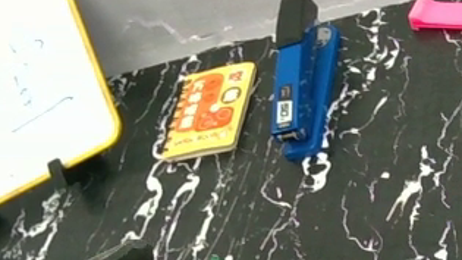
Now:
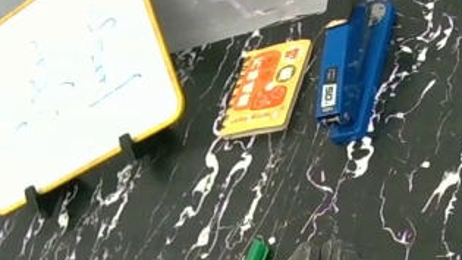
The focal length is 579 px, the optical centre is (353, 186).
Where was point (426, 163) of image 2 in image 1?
[385, 174]
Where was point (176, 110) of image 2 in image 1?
[113, 133]
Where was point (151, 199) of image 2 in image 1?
[85, 227]
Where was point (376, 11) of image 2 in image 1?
[321, 34]
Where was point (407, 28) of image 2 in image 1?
[353, 50]
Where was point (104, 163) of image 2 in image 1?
[26, 193]
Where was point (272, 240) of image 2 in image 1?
[229, 258]
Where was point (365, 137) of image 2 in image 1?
[320, 153]
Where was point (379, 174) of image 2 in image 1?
[338, 186]
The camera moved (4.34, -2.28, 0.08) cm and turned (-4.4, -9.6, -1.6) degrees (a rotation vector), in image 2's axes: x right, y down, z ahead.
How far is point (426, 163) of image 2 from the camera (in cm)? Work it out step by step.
Match in image 1: (385, 174)
Lens distortion: small
Corrected for the turn = (385, 174) rotated by (4.4, 9.6, 1.6) degrees = (486, 131)
Disparity in x = 486 - 426 = 60 px
Pixels from centre = 486 - 353 = 133 px
Depth = (focal length * move right - pixels from centre * move ahead) / disparity = (579 * 4.34 - 133 * 0.08) / 60 = (2512.86 - 10.64) / 60 = 2502.22 / 60 = 41.7 cm
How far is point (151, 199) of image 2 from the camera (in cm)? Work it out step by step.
Match in image 1: (85, 227)
Lens distortion: small
Corrected for the turn = (85, 227) rotated by (4.4, 9.6, 1.6) degrees = (195, 176)
Disparity in x = 195 - 151 = 44 px
Pixels from centre = 195 - 353 = -158 px
Depth = (focal length * move right - pixels from centre * move ahead) / disparity = (579 * 4.34 - (-158) * 0.08) / 44 = (2512.86 - (-12.64)) / 44 = 2525.5 / 44 = 57.4 cm
